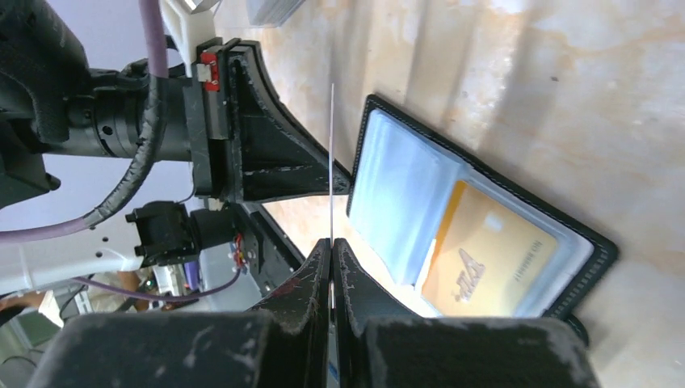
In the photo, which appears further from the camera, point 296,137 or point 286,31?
point 286,31

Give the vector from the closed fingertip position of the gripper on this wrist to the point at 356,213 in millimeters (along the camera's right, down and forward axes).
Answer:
(14, -8, 113)

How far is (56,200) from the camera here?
2.213 feet

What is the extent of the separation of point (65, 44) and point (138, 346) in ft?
0.67

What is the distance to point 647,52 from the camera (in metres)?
0.12

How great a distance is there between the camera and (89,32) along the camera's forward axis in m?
0.59

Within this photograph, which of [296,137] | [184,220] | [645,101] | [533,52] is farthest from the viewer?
[184,220]

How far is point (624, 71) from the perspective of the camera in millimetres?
121

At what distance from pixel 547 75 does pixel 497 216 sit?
2.53 inches

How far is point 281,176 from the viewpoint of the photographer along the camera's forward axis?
24.8 centimetres

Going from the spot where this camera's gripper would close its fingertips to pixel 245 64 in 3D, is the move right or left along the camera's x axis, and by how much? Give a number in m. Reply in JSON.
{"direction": "left", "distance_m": 0.051}

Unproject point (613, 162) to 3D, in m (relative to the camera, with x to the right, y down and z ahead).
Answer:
(0.102, -0.013, 0.130)

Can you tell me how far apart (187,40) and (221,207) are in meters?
0.39

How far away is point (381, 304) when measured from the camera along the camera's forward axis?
0.08 metres

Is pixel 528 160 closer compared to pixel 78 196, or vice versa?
pixel 528 160

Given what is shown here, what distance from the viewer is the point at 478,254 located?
0.18 m

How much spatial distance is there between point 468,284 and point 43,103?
24.3 cm

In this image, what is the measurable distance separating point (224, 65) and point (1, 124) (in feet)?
0.43

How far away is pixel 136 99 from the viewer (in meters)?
0.20

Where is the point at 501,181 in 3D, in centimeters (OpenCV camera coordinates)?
(7.5, -0.7, 16.5)

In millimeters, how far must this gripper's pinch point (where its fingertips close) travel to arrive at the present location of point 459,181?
75

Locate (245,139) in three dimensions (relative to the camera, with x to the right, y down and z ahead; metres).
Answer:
(-0.063, -0.037, 0.227)

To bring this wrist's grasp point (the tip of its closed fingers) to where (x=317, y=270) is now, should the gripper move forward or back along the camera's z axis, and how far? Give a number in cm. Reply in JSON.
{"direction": "back", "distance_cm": 4.5}

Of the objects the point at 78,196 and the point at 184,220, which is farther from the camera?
the point at 78,196

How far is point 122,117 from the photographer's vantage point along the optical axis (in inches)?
8.04

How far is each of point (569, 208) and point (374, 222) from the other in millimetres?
124

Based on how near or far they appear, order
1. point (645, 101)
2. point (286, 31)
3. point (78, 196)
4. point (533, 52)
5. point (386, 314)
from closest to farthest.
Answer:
point (386, 314)
point (645, 101)
point (533, 52)
point (286, 31)
point (78, 196)
